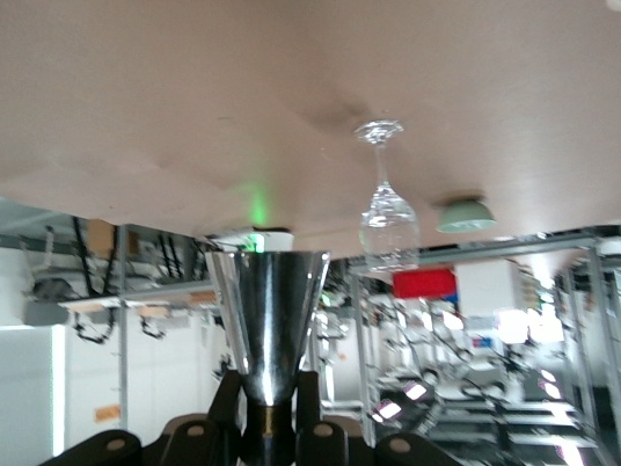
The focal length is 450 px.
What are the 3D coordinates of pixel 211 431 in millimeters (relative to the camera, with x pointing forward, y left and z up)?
(115, 26, -52)

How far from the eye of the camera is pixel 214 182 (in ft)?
2.636

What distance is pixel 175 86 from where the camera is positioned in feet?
1.569

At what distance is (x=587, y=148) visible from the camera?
79.4 cm

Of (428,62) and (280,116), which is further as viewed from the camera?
(280,116)

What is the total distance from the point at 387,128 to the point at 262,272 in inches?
21.30

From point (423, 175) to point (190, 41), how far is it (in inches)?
22.37

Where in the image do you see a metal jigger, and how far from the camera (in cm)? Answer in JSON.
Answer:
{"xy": [267, 320], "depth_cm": 12.9}

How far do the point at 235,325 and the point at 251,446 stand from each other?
0.125 ft

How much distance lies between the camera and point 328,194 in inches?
37.12

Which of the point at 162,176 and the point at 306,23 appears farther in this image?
the point at 162,176

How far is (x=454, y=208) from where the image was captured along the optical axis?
3.559 ft

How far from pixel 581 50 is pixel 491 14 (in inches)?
5.55

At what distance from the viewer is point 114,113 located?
52.2 cm

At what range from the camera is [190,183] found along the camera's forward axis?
31.46 inches

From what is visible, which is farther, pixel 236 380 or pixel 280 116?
pixel 280 116

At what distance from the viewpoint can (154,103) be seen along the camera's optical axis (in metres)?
0.510

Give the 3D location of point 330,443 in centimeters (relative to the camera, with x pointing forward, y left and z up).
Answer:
(11.1, -0.5, -5.3)
